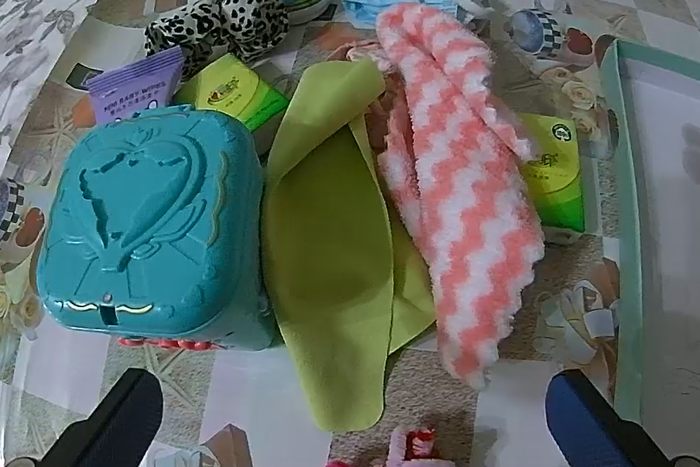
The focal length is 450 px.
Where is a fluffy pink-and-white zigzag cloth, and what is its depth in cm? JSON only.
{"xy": [450, 209], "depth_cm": 17.4}
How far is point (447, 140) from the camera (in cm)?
18.6
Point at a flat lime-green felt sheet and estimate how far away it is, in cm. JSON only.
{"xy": [333, 246], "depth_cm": 18.8}
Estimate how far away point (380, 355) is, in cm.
19.3
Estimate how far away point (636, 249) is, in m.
0.177
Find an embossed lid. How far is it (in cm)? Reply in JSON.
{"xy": [149, 231], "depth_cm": 13.3}
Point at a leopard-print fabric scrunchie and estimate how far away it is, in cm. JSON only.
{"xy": [218, 29], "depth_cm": 23.9}
